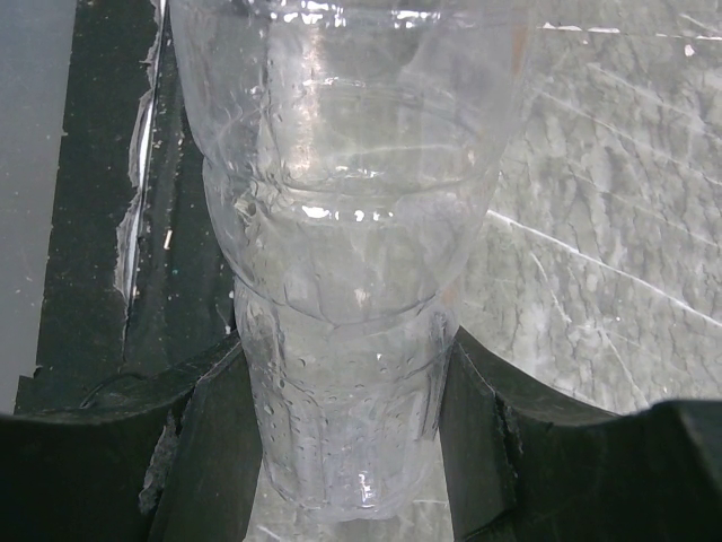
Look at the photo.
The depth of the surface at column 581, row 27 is 26.6 centimetres.
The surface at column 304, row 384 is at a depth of 11.5 centimetres.
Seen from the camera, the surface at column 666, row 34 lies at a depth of 26.4 centimetres.
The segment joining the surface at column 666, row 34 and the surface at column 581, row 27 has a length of 5.0 centimetres.
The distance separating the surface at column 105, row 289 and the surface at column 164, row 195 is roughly 6.5 centimetres.
